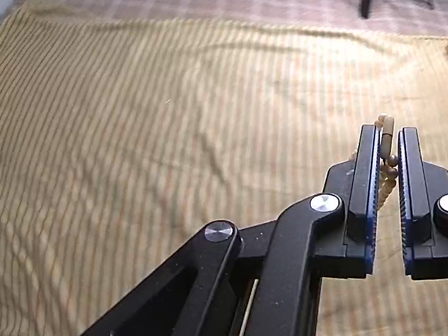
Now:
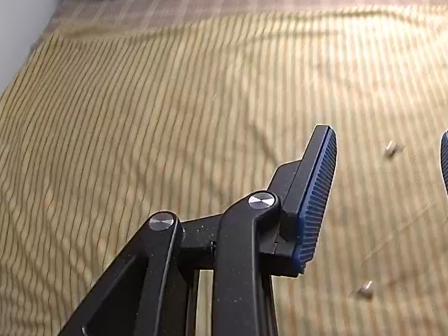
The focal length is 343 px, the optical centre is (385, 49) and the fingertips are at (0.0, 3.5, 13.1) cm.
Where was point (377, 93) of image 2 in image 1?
[331, 118]
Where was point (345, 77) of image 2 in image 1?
[301, 97]
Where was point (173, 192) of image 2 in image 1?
[117, 194]
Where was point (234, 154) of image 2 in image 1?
[181, 163]
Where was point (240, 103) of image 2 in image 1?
[193, 110]
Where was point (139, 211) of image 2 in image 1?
[82, 208]
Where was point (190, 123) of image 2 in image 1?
[141, 124]
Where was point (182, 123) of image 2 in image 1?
[133, 123]
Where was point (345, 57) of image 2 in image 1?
[304, 77]
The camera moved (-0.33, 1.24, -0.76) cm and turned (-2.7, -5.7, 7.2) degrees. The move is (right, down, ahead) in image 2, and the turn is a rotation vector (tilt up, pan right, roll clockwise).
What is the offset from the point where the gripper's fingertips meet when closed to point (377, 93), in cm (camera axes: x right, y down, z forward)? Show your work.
Match in image 1: (331, 118)
Lens distortion: too large to triangulate
Depth ≈ 34.3 cm
Right of the camera = (x - centre x) × depth / focal length = (377 - 385) × 34.3 / 343 = -0.8 cm
Down from the camera = (y - centre y) × depth / focal length = (93 - 49) × 34.3 / 343 = 4.4 cm
Offset = (right, down, depth) - fingertips = (-0.8, 4.4, 34.3) - (0.0, 3.5, 13.1) = (-0.8, 0.9, 21.2) cm
Between the fingers? no
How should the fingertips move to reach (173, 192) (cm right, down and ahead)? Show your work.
Match in image 1: (117, 194)
Lens distortion: too large to triangulate
Depth ≈ 22.3 cm
Right of the camera ≈ -17.4 cm
Down from the camera ≈ 11.8 cm
Offset = (right, down, depth) - fingertips = (-17.4, 11.8, 22.3) - (0.0, 3.5, 13.1) = (-17.4, 8.3, 9.2) cm
Between the fingers? no
